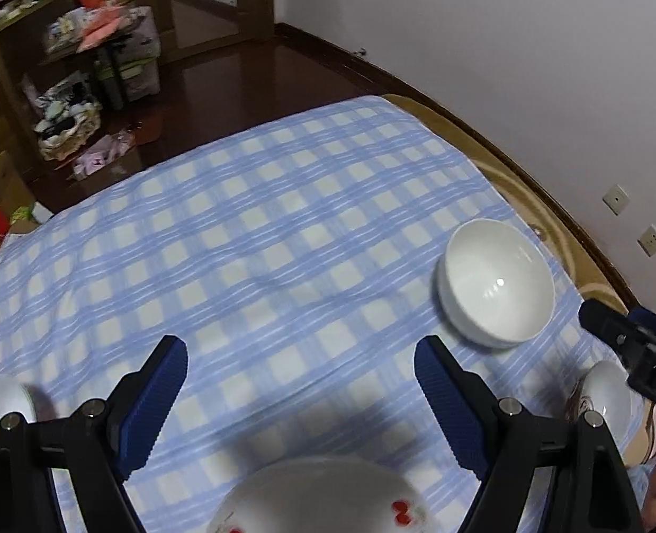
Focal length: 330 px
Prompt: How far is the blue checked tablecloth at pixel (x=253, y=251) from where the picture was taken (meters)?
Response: Around 0.351 m

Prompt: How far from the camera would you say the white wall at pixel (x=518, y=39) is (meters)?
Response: Around 0.786 m

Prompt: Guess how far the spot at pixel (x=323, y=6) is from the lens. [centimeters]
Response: Around 137.9 cm

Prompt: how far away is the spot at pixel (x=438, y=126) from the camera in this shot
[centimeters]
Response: Around 53.3 cm

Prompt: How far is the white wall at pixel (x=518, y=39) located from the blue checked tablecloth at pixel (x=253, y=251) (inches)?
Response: Around 45.8 in

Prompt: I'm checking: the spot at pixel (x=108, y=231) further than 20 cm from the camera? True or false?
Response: True

